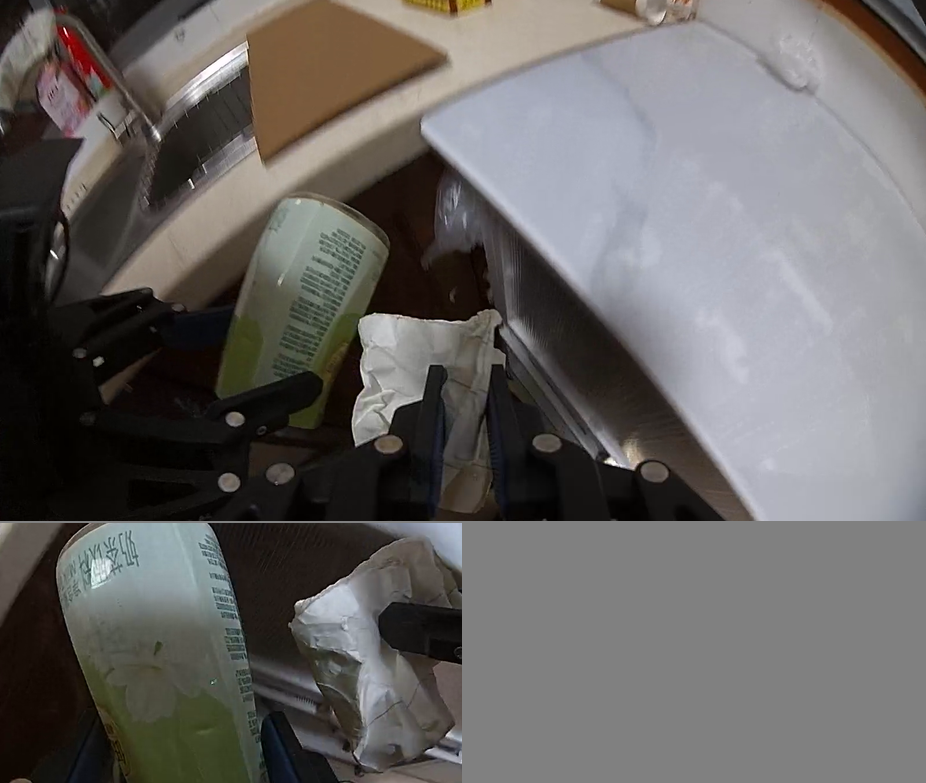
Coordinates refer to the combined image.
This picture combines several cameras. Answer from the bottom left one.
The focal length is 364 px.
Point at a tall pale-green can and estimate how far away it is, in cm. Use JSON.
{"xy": [176, 678], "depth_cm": 8.8}
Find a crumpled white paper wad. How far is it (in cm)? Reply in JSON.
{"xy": [370, 666], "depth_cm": 10.3}
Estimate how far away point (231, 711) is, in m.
0.092
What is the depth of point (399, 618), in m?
0.103
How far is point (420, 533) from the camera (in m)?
0.171
